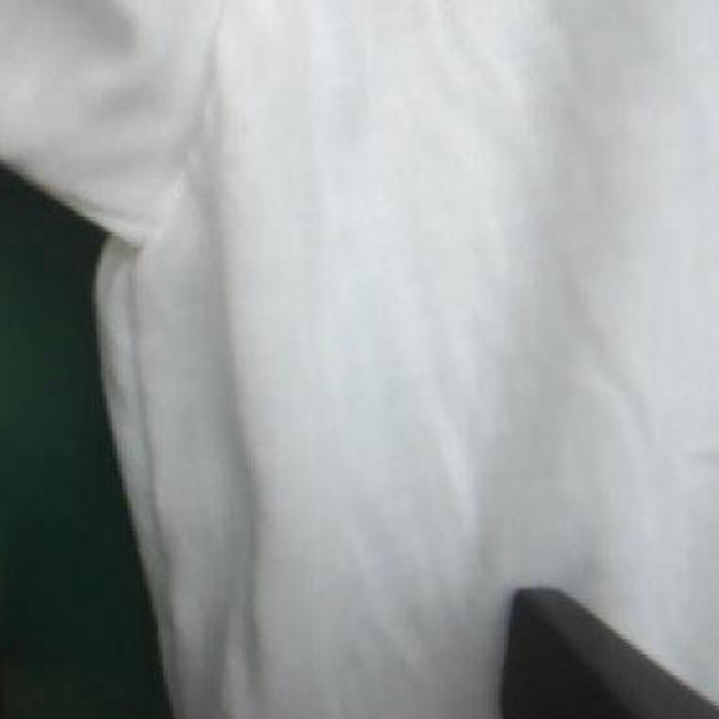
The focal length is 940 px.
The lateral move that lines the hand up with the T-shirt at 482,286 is 3 cm right.
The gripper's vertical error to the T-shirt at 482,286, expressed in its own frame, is 5 cm up.
